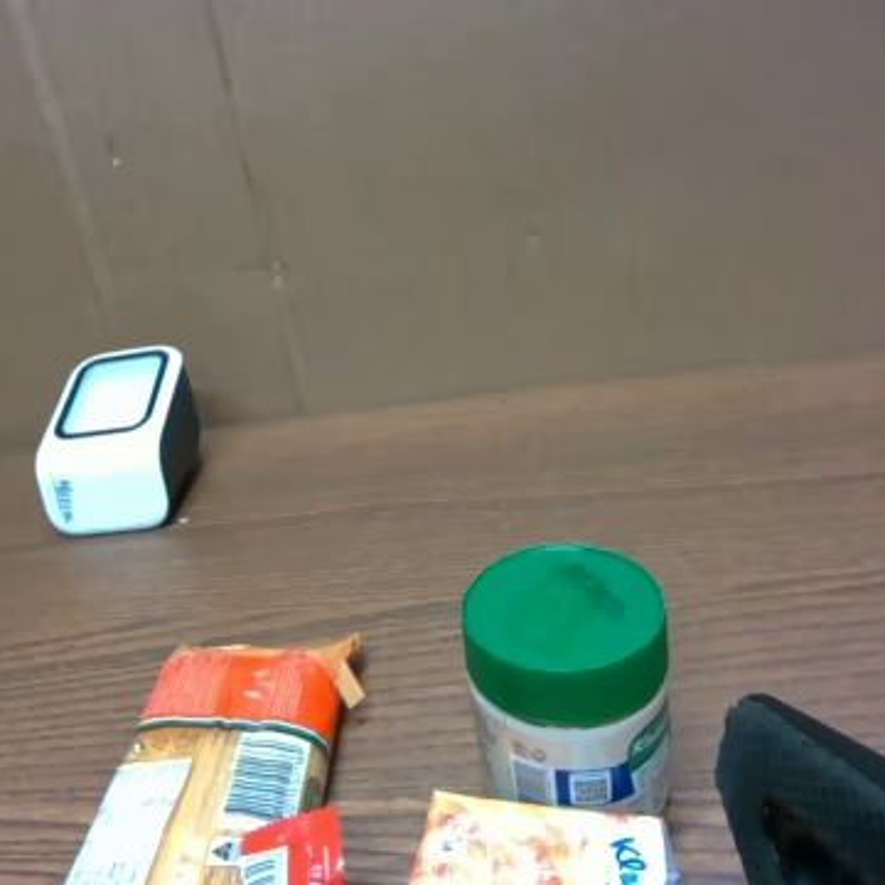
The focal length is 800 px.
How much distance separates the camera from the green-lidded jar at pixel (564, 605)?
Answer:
around 261 millimetres
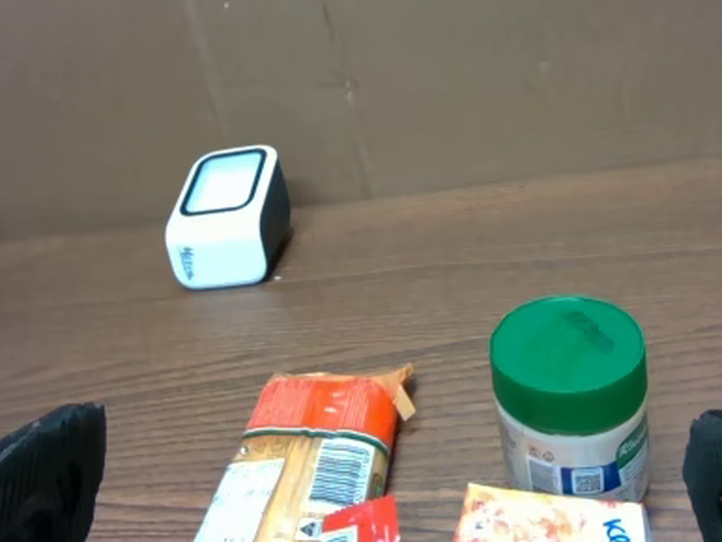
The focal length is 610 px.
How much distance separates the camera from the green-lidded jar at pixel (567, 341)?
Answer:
around 262 millimetres
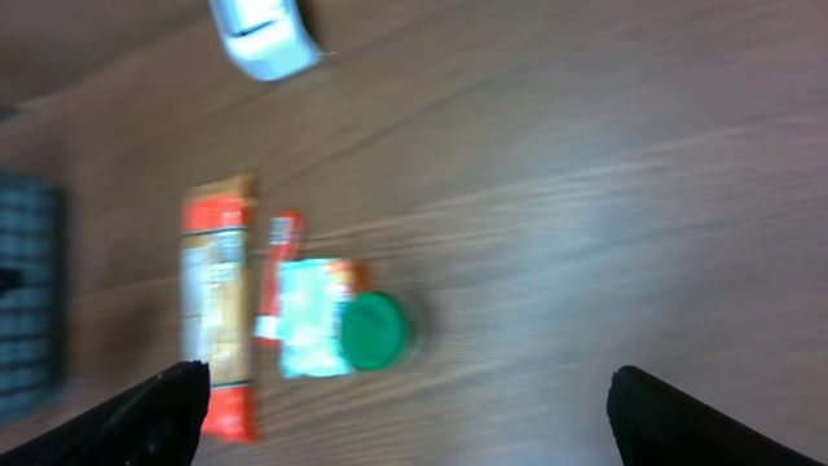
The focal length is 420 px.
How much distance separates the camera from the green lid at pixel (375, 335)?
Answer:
around 346 millimetres
